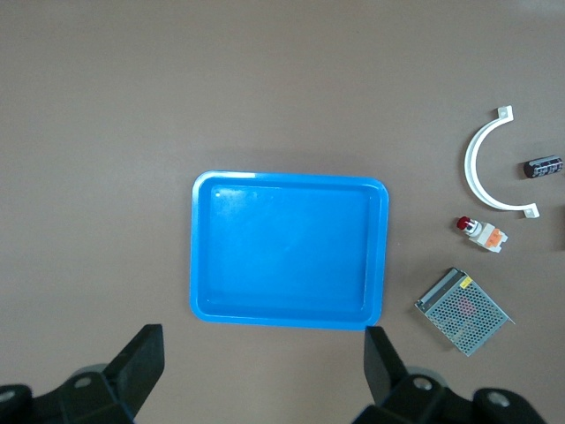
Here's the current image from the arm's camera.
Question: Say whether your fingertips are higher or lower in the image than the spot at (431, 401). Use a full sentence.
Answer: In the image, the fingertips appear higher than the spot at (431, 401).

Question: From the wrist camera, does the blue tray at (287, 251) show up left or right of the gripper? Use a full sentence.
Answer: Measured against the claw, the blue tray lies right.

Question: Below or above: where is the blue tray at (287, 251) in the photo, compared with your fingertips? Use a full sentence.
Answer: In the photo, the blue tray at (287, 251) is above the fingertips.

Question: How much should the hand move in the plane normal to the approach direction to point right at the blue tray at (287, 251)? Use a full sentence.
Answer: To center the blue tray at (287, 251) on the tool axis, the gripper moves 1.3 cm to the right and 4.1 cm down.

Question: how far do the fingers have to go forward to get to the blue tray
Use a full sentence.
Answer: The fingertips would come level with the blue tray after a forward move of 44.8 cm.

